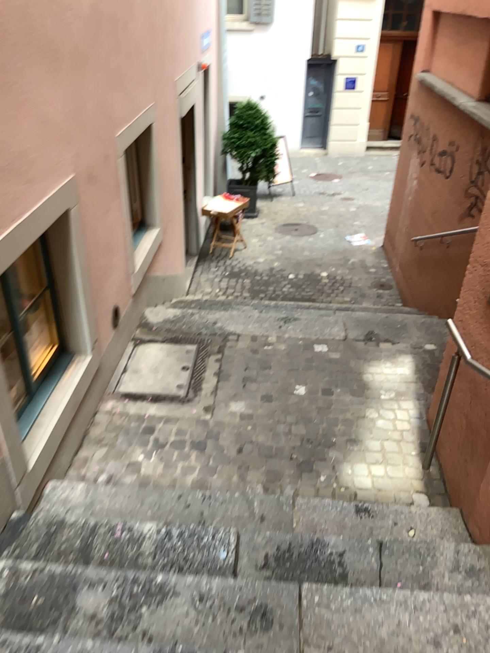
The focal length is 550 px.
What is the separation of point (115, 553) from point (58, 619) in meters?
0.42

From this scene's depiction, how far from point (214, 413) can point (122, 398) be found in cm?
63

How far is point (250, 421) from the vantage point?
3.50 meters

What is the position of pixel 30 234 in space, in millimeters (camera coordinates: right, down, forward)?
(-927, -368, 2385)

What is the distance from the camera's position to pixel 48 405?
2783mm

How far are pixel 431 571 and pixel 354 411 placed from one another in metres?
1.44

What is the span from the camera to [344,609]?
191 cm

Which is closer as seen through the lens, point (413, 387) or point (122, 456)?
point (122, 456)

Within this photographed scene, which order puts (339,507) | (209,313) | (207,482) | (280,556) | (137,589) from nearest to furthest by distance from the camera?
(137,589), (280,556), (339,507), (207,482), (209,313)

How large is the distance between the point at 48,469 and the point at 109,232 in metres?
1.58

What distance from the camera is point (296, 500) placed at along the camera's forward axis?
279 centimetres

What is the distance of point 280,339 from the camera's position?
14.4 feet

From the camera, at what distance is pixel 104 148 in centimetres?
343

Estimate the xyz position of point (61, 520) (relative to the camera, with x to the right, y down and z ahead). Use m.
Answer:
(-0.82, 0.90, 2.46)

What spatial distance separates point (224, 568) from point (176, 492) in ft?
2.26

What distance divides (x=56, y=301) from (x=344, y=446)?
1898 mm

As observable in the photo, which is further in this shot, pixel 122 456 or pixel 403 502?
pixel 122 456

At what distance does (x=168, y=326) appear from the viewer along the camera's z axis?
4.53m

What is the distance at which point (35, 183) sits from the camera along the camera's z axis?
8.05ft

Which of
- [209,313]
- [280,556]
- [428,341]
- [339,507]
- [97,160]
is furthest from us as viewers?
[209,313]

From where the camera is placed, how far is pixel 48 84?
2.51m

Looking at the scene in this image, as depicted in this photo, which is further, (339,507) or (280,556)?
(339,507)

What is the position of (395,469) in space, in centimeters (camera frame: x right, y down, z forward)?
(86, 85, 311)
